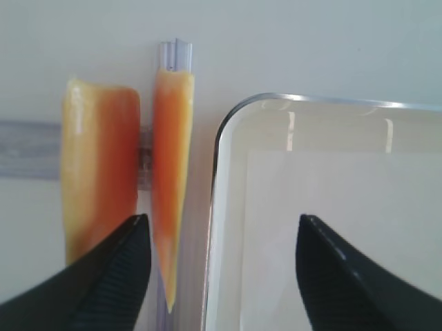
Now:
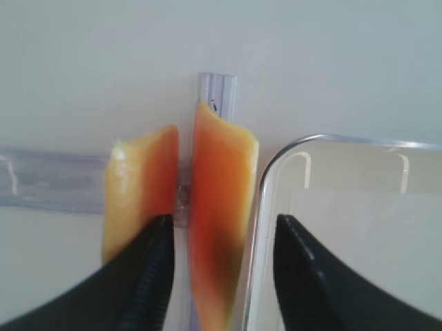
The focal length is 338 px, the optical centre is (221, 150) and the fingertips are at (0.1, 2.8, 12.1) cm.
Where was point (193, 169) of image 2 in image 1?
[153, 133]
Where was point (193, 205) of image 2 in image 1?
[154, 166]
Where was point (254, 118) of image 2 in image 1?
[210, 83]
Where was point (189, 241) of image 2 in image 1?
[153, 202]
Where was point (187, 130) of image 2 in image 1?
[148, 97]
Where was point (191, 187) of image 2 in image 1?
[153, 150]
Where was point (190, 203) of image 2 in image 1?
[153, 165]
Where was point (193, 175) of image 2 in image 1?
[154, 138]
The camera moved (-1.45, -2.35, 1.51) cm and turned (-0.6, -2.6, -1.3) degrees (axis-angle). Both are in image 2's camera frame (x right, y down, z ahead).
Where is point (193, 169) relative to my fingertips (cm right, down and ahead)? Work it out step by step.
Same point in image 1: (153, 133)
Lens distortion: small
With the camera's turn undone = (153, 133) rotated by (0.6, 2.6, 1.3) degrees = (169, 128)
Disparity in y = 128 - 169 = -41 px
Pixels from centre = 128 - 150 = -22 px
Depth = (focal length · move down - pixels from centre · move ahead) / disparity = (338 · (-2.35) - (-22) · 1.51) / (-41) = (-794.3 - (-33.22)) / (-41) = -761.08 / (-41) = 18.6 cm
Right of the camera = (x - centre x) · depth / focal length = (193 - 221) · 18.6 / 338 = -1.5 cm
Down from the camera = (y - centre y) · depth / focal length = (169 - 150) · 18.6 / 338 = 1.0 cm
From the fingertips = (right, down, depth) - fingertips = (-1.5, 1.0, 18.6) - (0.1, 2.8, 12.1) = (-1.6, -1.8, 6.5) cm
Would closing now pinch that exact spot? no
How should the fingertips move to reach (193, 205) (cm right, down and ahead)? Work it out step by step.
Same point in image 1: (154, 166)
Lens distortion: small
With the camera's turn undone = (154, 166) rotated by (0.6, 2.6, 1.3) degrees = (170, 161)
Disparity in y = 161 - 205 = -44 px
Pixels from centre = 161 - 150 = 11 px
Depth = (focal length · move down - pixels from centre · move ahead) / disparity = (338 · (-2.35) - 11 · 1.51) / (-44) = (-794.3 - 16.61) / (-44) = -810.91 / (-44) = 18.4 cm
Right of the camera = (x - centre x) · depth / focal length = (193 - 221) · 18.4 / 338 = -1.5 cm
Down from the camera = (y - centre y) · depth / focal length = (205 - 150) · 18.4 / 338 = 3.0 cm
From the fingertips = (right, down, depth) - fingertips = (-1.5, 3.0, 18.4) - (0.1, 2.8, 12.1) = (-1.6, 0.2, 6.3) cm
Would closing now pinch that exact spot? no
